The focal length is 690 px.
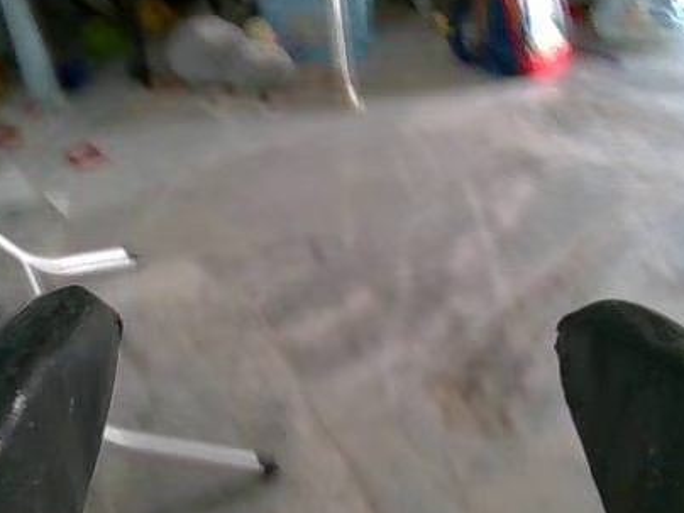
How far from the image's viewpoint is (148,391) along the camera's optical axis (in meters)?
1.012

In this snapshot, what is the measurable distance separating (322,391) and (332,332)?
0.124m

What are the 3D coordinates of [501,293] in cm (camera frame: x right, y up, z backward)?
(26.1, -6.3, -115.7)

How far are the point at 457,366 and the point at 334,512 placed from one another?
301 mm

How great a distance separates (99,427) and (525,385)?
0.978 m

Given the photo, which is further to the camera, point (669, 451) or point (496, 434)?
point (496, 434)

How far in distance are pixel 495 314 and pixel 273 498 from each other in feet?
1.541

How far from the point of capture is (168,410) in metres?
0.985

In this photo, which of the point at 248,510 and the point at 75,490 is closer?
the point at 75,490

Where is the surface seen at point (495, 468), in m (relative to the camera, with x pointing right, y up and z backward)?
(0.199, -0.278, -0.902)

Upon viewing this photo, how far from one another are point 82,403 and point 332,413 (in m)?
0.916

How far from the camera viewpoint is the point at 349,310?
1.136 meters

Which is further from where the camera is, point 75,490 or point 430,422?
point 430,422

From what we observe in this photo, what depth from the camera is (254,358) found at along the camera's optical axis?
1061 millimetres

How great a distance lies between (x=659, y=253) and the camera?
1.229 meters

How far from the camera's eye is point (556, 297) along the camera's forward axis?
1.147 meters

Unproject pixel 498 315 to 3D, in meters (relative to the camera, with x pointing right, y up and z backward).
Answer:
(0.247, -0.096, -1.116)

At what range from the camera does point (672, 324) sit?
3.48 inches

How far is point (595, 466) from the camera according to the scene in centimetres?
9.5

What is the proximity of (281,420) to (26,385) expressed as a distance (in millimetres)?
925

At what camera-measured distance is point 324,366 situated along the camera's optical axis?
3.417 ft
